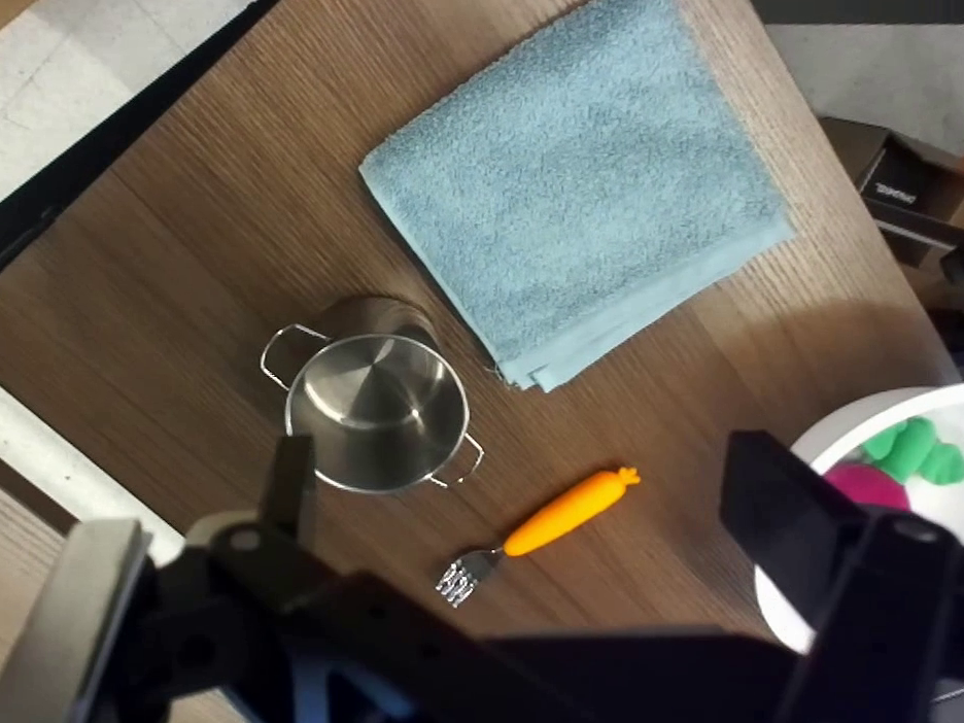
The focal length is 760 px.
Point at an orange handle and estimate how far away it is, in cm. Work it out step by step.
Location: (599, 490)
Opposite edges: (505, 552), (634, 468)
Apparent size = sqrt((634 - 505)**2 + (552 - 468)**2) = 154 px
Physical size ~ 9.9 cm
Depth = focal length * physical size / apparent size = 760 * 9.9 / 154 = 48.9 cm
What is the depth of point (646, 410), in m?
0.469
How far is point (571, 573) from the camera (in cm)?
52.4
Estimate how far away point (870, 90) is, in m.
1.083
